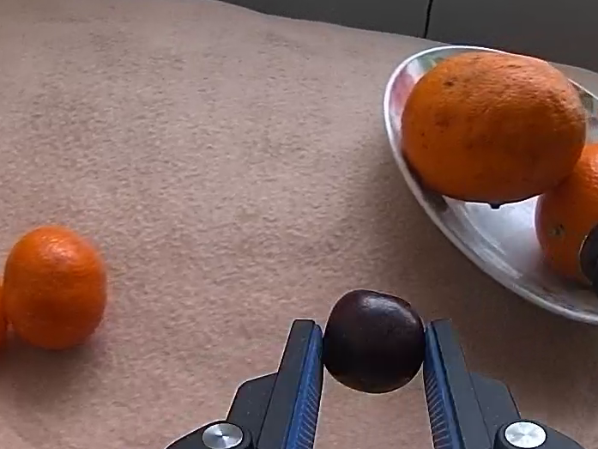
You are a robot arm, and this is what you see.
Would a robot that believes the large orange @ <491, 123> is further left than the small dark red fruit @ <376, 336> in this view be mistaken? yes
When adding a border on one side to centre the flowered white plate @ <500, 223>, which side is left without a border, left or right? left
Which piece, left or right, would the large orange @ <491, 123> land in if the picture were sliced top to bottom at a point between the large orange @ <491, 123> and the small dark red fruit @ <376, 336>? right
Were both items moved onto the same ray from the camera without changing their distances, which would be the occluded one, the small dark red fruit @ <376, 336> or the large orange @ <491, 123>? the large orange
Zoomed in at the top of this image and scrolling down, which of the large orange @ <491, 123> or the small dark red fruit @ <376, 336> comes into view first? the large orange
